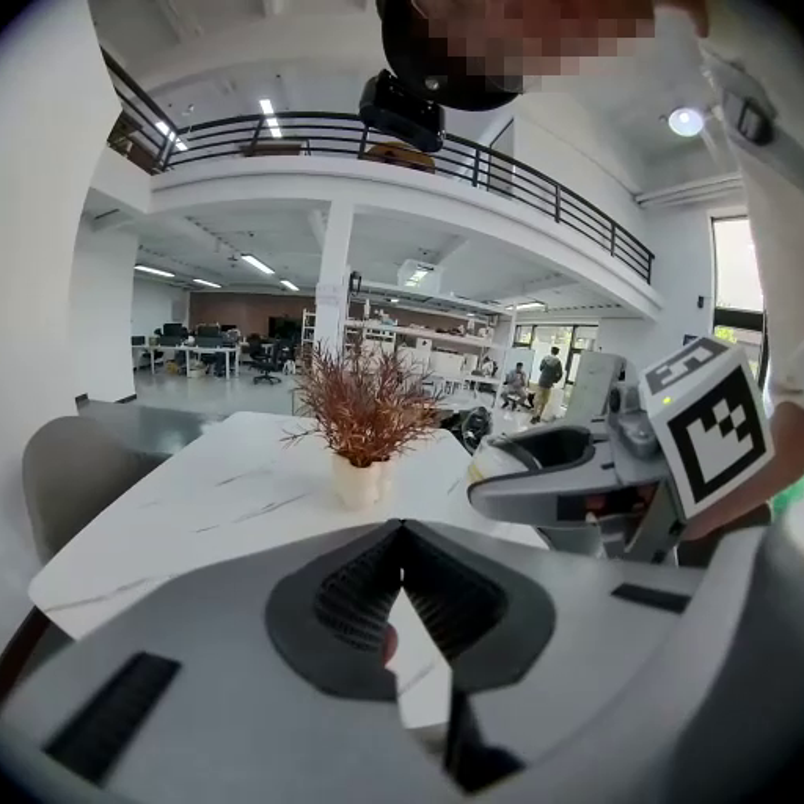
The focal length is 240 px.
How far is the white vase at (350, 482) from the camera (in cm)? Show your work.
Actual size ~ 7.3 cm
Edge pixels: (333, 482), (379, 482)
Apparent size = 379 - 333 = 46 px
Depth = focal length * actual size / apparent size = 240 * 7.3 / 46 = 38.1 cm
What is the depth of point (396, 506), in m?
0.381
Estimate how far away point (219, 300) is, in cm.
404.8
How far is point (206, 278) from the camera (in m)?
3.738
